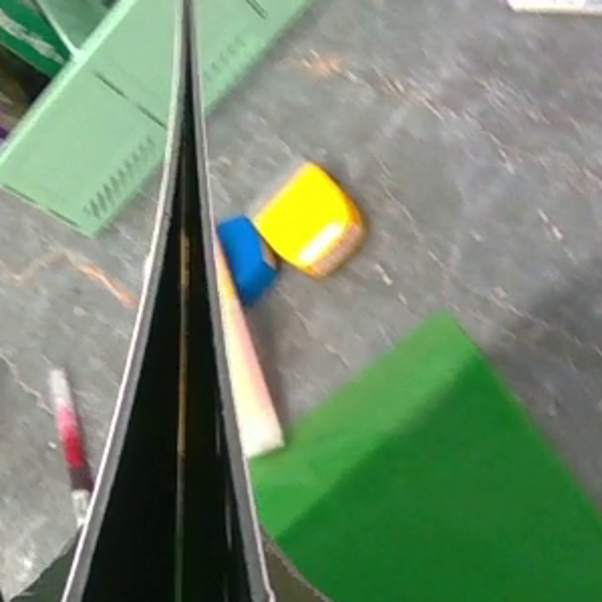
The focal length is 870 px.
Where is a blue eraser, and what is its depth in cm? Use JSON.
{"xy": [252, 266], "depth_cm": 44.2}
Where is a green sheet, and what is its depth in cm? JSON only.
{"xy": [431, 514], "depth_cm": 37.5}
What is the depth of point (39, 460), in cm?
53.2
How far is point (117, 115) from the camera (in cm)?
48.2
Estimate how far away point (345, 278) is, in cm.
42.7
